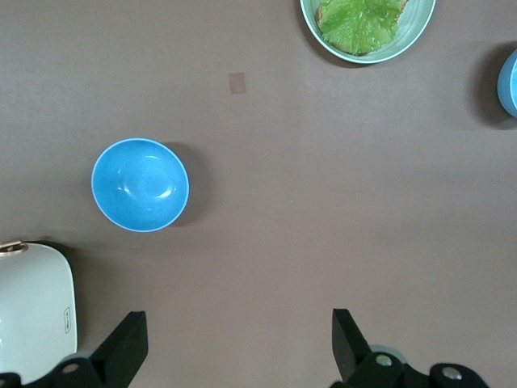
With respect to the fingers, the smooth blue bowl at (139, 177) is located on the left.
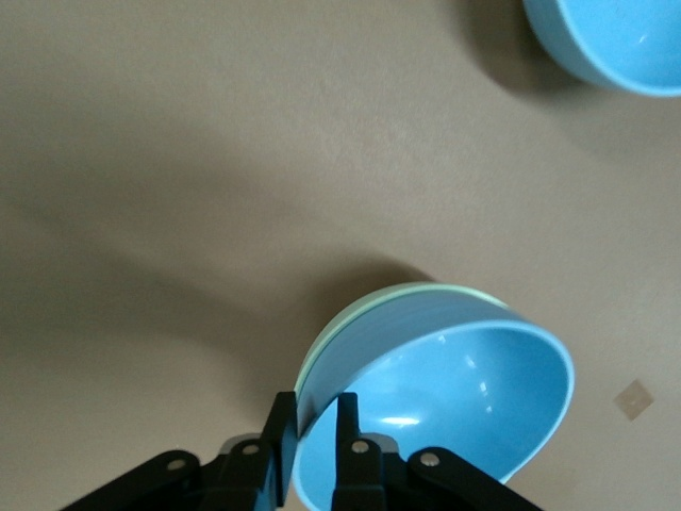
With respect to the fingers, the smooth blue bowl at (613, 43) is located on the right.
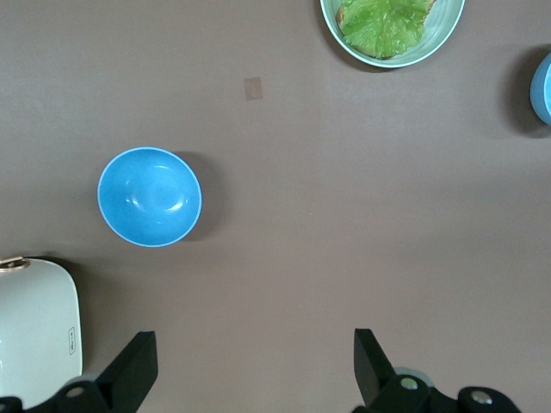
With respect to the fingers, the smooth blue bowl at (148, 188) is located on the left.
